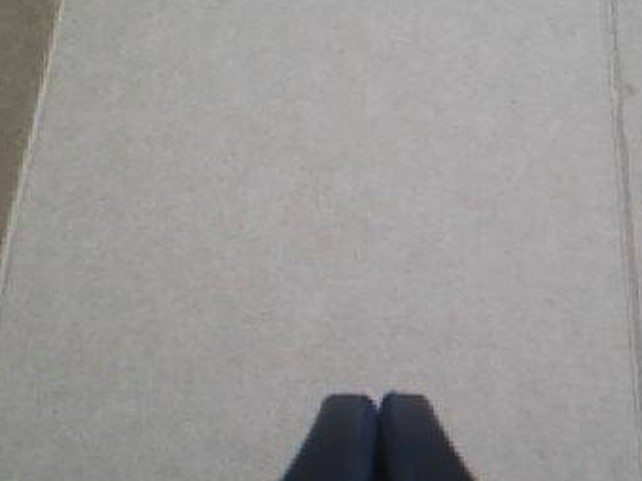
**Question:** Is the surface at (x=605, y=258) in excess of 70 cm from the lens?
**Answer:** no

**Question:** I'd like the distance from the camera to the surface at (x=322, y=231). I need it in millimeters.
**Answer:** 302 mm

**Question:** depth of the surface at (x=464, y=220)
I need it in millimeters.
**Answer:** 296 mm

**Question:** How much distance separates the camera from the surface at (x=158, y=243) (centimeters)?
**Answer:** 31.0 cm

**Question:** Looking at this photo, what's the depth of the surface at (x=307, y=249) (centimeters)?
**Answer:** 30.1 cm

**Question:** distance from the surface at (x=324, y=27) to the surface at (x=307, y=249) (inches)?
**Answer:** 3.4 in

